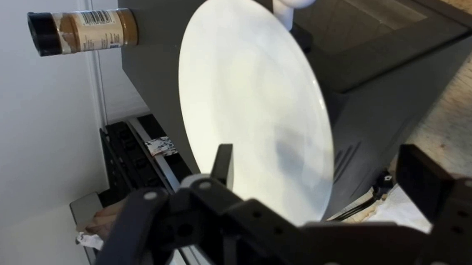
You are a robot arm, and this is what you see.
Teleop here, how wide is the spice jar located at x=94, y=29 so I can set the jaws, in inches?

My estimate is 1.7 inches.

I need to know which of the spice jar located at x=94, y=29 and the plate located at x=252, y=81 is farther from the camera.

The spice jar sits farther back.

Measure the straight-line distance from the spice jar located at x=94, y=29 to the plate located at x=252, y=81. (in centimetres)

My estimate is 23.6 centimetres.

